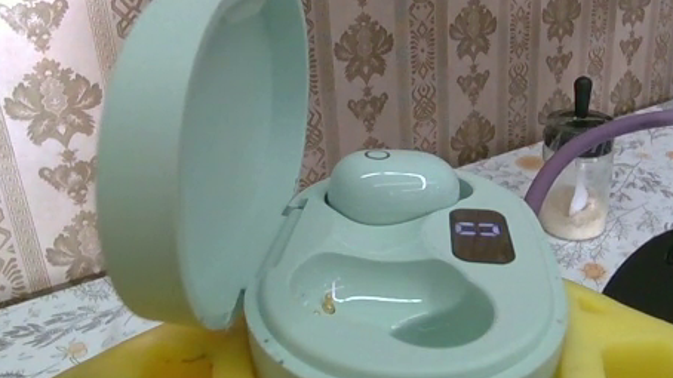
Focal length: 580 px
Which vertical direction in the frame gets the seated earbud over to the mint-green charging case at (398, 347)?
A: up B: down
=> B
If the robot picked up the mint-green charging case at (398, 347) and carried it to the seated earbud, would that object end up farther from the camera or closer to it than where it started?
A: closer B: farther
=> B
